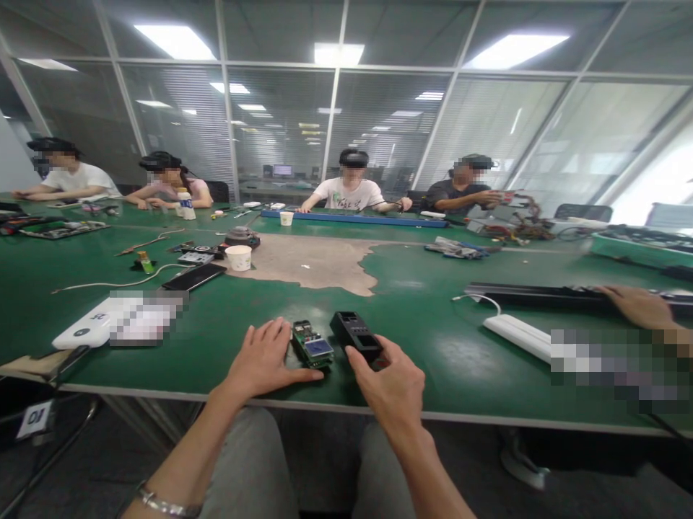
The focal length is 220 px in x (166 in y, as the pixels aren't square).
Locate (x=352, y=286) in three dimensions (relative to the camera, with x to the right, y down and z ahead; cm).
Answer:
(1.0, 10.1, 64.0)

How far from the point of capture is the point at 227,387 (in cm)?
25.2

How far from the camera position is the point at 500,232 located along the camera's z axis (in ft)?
4.71

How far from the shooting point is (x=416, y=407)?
0.29m

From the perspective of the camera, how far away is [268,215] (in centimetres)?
136.9

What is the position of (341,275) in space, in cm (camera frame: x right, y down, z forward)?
(-2.2, 6.6, 69.9)

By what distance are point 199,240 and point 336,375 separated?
2.651 ft

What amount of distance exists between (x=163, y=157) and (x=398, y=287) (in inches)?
69.79

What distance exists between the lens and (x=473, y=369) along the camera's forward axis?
1.440 feet

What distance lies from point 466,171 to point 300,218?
1.34m

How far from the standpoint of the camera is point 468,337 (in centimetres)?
52.7

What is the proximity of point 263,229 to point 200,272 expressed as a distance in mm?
700

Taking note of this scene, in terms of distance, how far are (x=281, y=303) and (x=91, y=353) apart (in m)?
0.34

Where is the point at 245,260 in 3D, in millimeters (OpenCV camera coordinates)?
(-298, 4, 611)

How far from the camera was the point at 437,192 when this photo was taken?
82.58 inches

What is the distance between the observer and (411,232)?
61.48 inches

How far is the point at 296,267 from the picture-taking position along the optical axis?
0.70 m
